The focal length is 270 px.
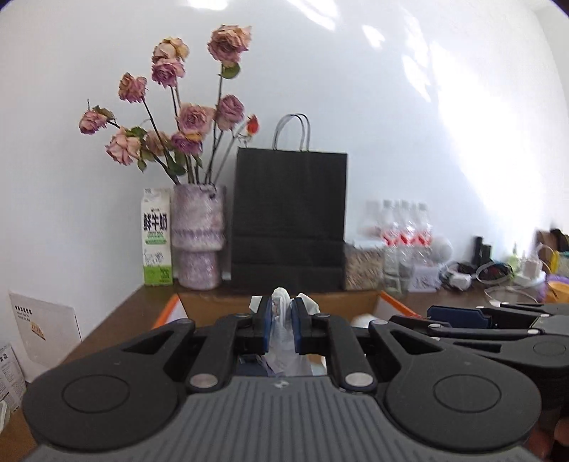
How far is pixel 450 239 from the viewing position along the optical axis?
2.464ft

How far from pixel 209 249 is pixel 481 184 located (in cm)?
91.0

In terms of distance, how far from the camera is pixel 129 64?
22.36 inches

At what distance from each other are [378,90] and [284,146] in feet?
1.128

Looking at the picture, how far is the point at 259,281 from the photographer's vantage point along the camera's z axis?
0.591m

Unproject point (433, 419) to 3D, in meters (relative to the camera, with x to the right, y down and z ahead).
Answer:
(0.031, 0.038, 0.039)

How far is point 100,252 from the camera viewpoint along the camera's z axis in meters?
0.653

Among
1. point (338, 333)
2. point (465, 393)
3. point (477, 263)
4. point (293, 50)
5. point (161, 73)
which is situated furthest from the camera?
point (477, 263)

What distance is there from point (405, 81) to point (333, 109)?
28.0 centimetres

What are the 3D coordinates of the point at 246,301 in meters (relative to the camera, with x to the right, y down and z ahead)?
(-0.054, 0.095, 0.385)

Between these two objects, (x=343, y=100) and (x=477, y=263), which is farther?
(x=477, y=263)

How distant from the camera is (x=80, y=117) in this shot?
57.7 centimetres

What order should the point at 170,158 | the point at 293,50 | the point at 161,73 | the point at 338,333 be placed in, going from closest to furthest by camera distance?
the point at 338,333 → the point at 161,73 → the point at 170,158 → the point at 293,50

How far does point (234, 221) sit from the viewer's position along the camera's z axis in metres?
0.572

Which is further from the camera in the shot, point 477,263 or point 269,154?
point 477,263

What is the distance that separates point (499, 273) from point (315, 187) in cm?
71.7

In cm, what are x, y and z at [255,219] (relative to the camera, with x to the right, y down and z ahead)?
(-6.0, -4.1, 57.8)

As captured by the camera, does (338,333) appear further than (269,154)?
No

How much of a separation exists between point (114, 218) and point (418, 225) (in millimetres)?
870

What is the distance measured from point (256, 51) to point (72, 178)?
66.0 cm

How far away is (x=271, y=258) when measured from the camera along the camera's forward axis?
59.0 centimetres

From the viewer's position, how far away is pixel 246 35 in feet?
1.157

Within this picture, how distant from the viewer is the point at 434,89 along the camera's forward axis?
0.670m
